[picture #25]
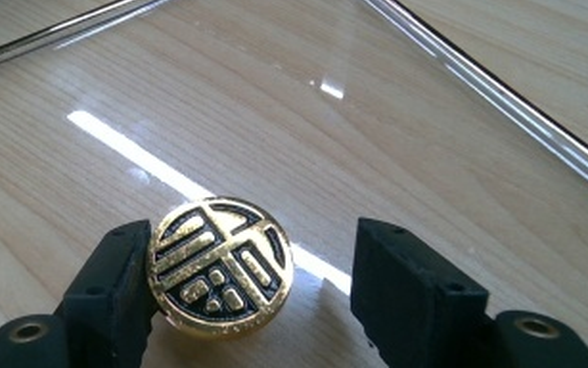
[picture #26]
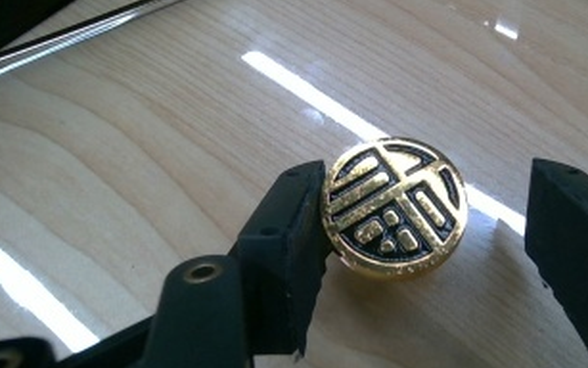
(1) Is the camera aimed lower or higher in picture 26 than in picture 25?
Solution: Lower
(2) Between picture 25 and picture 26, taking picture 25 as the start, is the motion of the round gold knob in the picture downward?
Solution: No
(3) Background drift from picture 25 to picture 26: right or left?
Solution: Right
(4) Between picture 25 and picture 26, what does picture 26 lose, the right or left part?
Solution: Right
